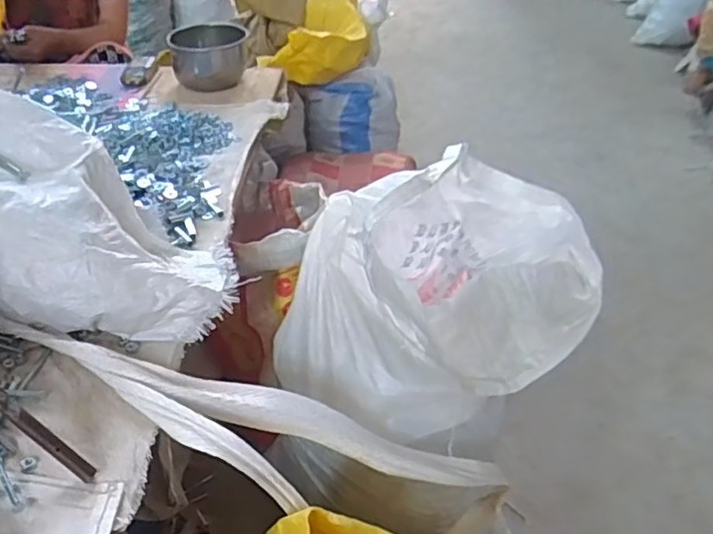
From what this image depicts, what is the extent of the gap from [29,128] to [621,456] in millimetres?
1084

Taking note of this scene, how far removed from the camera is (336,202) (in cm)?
81.3

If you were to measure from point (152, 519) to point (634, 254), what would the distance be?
4.114ft

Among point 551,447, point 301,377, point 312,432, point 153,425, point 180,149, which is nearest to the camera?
point 153,425

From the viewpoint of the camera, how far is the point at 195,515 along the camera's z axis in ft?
3.266

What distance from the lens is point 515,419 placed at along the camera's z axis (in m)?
1.235

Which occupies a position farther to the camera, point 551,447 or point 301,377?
point 551,447

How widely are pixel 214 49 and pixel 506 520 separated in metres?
0.989

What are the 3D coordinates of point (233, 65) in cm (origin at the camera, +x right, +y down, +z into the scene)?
(-24.3, -38.1, 124.1)

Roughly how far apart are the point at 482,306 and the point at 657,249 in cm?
98.9

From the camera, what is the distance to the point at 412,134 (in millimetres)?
2251

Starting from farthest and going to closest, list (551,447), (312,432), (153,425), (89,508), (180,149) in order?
(551,447) → (180,149) → (312,432) → (153,425) → (89,508)

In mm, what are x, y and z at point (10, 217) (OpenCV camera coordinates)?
(-363, -55, 617)

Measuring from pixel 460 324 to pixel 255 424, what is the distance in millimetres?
295

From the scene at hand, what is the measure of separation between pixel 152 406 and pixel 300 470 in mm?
424

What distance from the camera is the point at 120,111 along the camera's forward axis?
3.727ft

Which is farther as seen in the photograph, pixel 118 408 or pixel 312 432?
pixel 312 432

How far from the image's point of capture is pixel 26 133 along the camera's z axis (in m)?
0.688

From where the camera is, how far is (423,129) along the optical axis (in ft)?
7.372

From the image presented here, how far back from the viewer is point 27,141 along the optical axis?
0.689 m

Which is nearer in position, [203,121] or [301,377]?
[301,377]

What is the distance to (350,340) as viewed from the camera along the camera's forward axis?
0.827 metres

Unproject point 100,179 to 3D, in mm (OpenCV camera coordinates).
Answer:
(-297, -103, 704)
